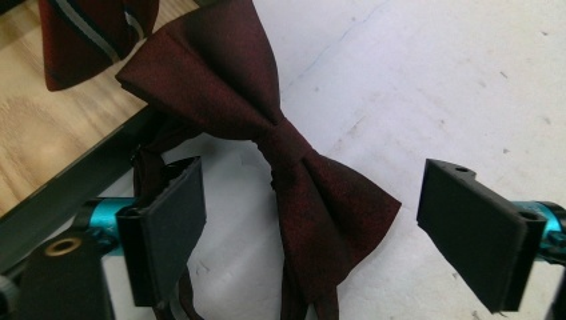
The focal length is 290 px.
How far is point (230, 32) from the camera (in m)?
0.11
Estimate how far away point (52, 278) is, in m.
0.05
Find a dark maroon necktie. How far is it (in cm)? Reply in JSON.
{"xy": [200, 70], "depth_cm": 10.2}
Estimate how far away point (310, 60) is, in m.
0.15
